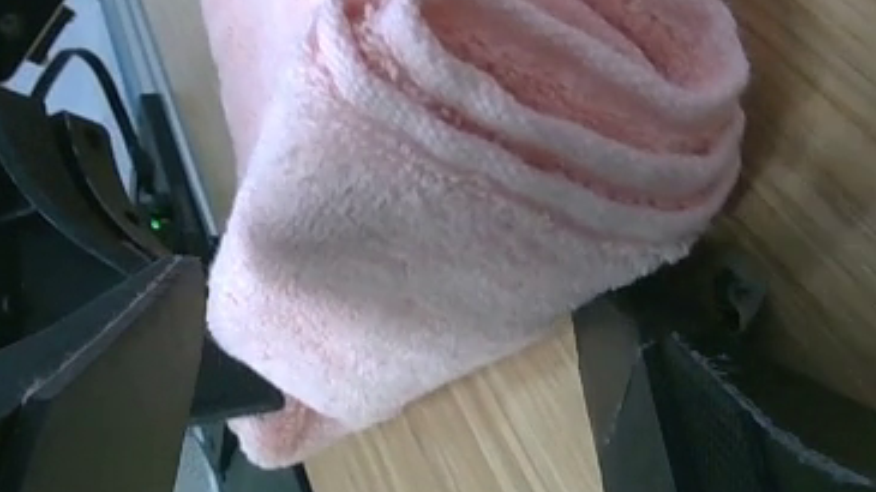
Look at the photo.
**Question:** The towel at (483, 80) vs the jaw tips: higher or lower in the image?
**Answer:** higher

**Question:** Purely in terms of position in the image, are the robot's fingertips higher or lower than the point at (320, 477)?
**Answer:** higher

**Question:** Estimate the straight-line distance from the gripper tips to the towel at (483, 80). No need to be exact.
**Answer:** 0.05 metres

